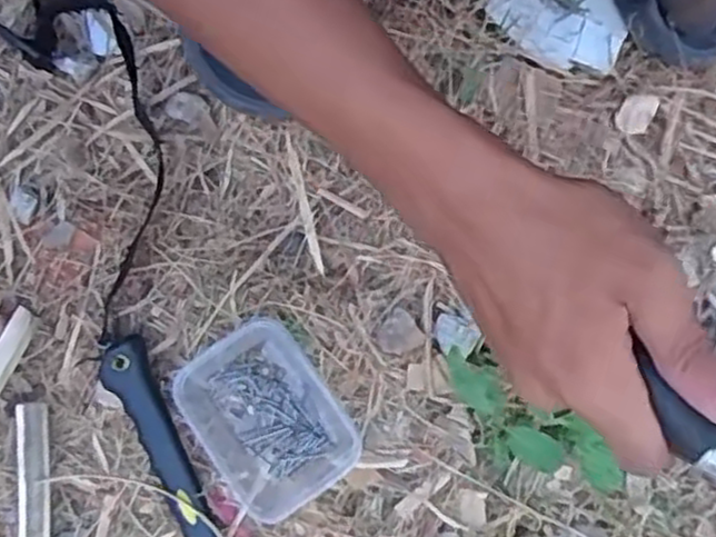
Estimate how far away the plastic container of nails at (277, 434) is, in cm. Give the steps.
Opposite edges: (214, 343), (318, 497)
True size ≈ 11.7 cm
Size in pixels = √((318 − 214)² + (497 − 343)²) = 186 px
Focal length ≈ 790 px
Distance = focal length × true size / size in pixels = 790 × 11.7 / 186 = 49.7 cm
